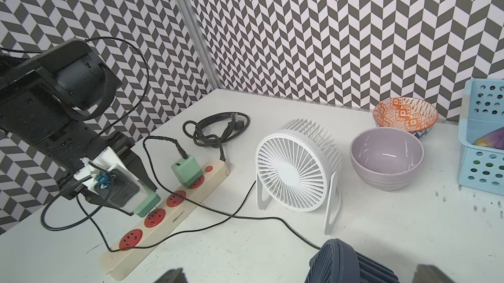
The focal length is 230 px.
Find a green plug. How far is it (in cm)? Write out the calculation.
Location: (187, 169)
Opposite edges: (179, 159), (195, 181)
Apparent size = sqrt((195 - 179)**2 + (181 - 159)**2) = 27 px
Real size ~ 4.9 cm
Depth = focal length * real size / apparent size = 230 * 4.9 / 27 = 41.7 cm
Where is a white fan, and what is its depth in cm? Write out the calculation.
Location: (297, 153)
Opposite edges: (256, 177), (337, 176)
Apparent size = sqrt((337 - 256)**2 + (177 - 176)**2) = 81 px
Real size ~ 12.4 cm
Depth = focal length * real size / apparent size = 230 * 12.4 / 81 = 35.2 cm
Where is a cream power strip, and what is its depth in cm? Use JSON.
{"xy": [173, 209], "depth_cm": 42.4}
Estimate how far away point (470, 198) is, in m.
0.357
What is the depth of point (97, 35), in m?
0.608
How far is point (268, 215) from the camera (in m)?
0.404
